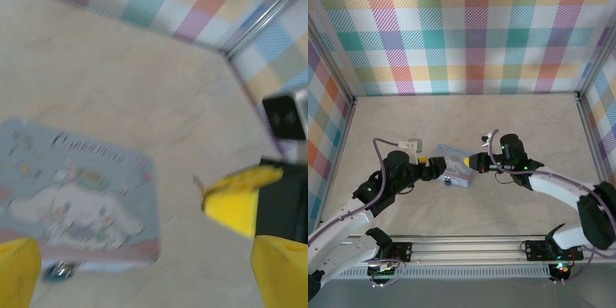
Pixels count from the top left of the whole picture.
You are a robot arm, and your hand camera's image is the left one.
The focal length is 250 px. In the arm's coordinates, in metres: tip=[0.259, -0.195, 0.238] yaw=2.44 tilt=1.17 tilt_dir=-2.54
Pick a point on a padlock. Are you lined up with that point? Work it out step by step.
Padlock: pixel (60, 271)
Going straight down, the gripper lands at: (24, 306)
Offset right in the picture ≈ 0.019 m
Offset up in the picture ≈ 0.026 m
Picture right, in the arm's axes = (cos(yaw), sin(yaw)) = (cos(2.44), sin(2.44)) = (-0.764, 0.645)
Picture up, in the arm's axes = (-sin(yaw), cos(yaw)) = (-0.645, -0.764)
Move = offset right × picture right + offset up × picture up = 0.019 × (-0.764, 0.645) + 0.026 × (-0.645, -0.764) = (-0.031, -0.008) m
Target = tip + move = (0.259, -0.195) + (-0.031, -0.008) = (0.228, -0.203) m
Length of the move = √((-0.031)² + (-0.008)²) = 0.032 m
Lined up (within 0.02 m)? 0.032 ≥ 0.02, so no
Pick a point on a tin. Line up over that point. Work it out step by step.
Tin: pixel (70, 193)
Going straight down, the gripper lands at: (24, 306)
Offset right in the picture ≈ 0.005 m
Offset up in the picture ≈ 0.088 m
Picture right, in the arm's axes = (cos(yaw), sin(yaw)) = (cos(2.44), sin(2.44)) = (-0.764, 0.645)
Picture up, in the arm's axes = (-sin(yaw), cos(yaw)) = (-0.645, -0.764)
Move = offset right × picture right + offset up × picture up = 0.005 × (-0.764, 0.645) + 0.088 × (-0.645, -0.764) = (-0.061, -0.064) m
Target = tip + move = (0.259, -0.195) + (-0.061, -0.064) = (0.198, -0.259) m
Length of the move = √((-0.061)² + (-0.064)²) = 0.088 m
Lined up before the move (within 0.02 m)? 0.088 ≥ 0.02, so no
